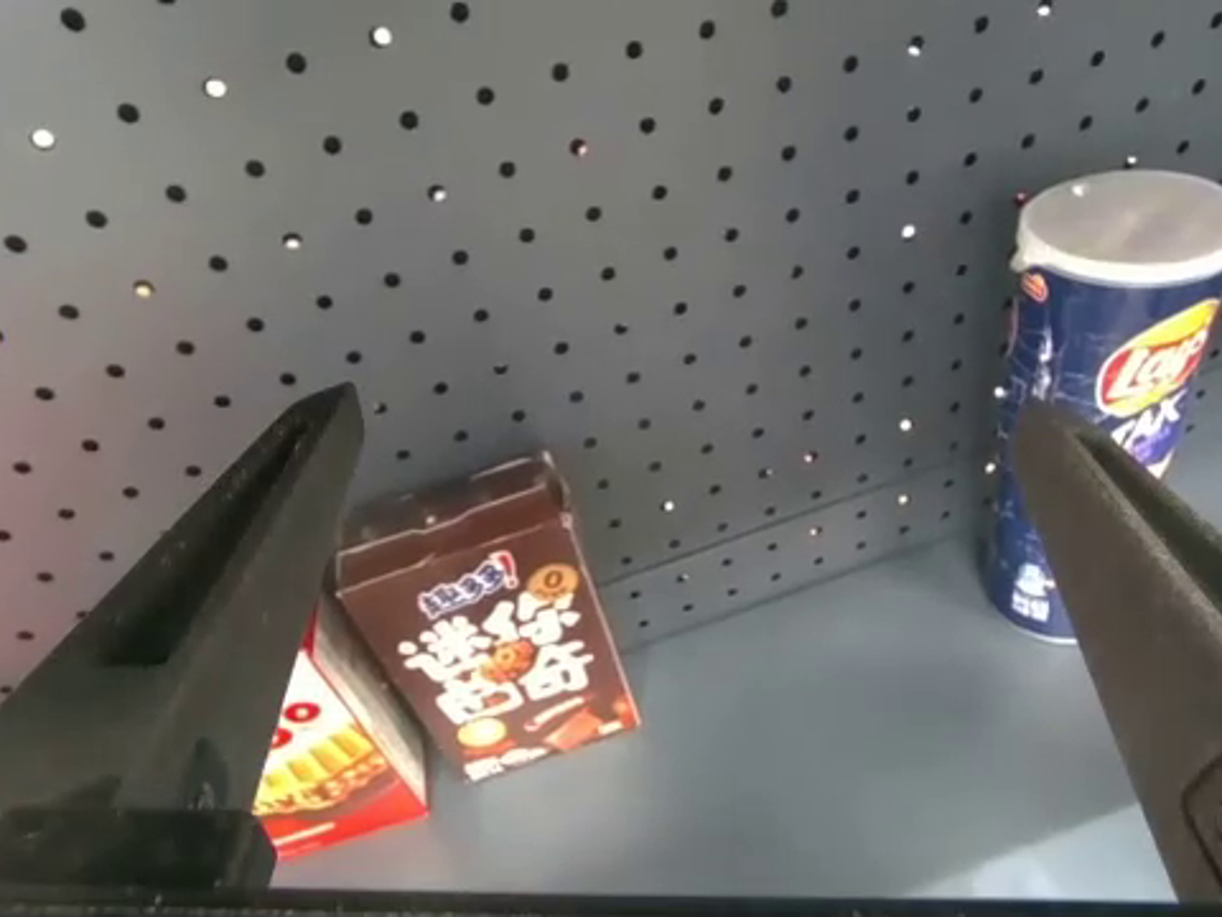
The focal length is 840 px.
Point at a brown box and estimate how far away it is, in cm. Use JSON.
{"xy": [484, 645], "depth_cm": 34.8}
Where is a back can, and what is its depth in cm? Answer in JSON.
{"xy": [1108, 383], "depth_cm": 29.9}
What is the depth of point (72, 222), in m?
0.254
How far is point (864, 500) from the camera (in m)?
0.425
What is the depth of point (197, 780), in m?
0.080
